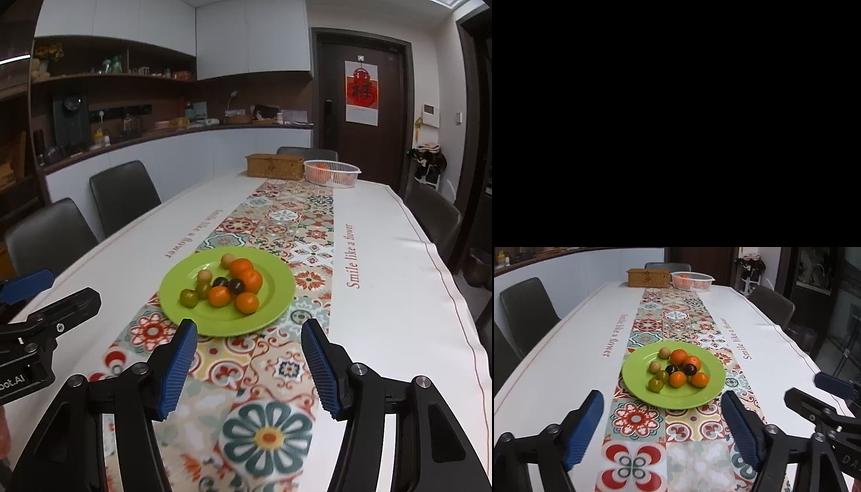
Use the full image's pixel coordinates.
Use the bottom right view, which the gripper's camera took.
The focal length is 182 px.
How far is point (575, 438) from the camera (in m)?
0.072
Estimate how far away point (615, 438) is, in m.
0.260
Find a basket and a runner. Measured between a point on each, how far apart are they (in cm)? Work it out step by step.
Basket: pixel (694, 280), depth ≈ 96.9 cm
Runner: pixel (635, 439), depth ≈ 26.0 cm
Gap in the image plane ≈ 55.8 cm
Depth gap = 96.9 − 26.0 = 70.9 cm
Total distance = √(gap in the image plane² + depth gap²) = √(55.8² + 70.9²) = 90.2 cm
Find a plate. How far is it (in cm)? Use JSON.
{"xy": [703, 395], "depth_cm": 32.9}
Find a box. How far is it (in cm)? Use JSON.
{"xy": [648, 278], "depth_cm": 103.0}
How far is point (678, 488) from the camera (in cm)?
19.2
